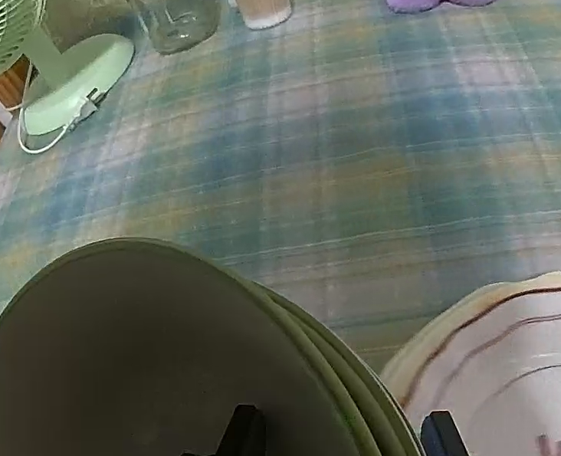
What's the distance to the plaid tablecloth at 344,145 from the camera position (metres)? 0.356 m
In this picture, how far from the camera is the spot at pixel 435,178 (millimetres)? 316 mm
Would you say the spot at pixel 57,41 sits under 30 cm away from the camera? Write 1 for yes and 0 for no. 0
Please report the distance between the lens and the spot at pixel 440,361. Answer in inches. 7.8 in
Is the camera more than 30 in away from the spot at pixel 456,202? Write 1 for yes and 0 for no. 0
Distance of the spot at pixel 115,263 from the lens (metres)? 0.100 m
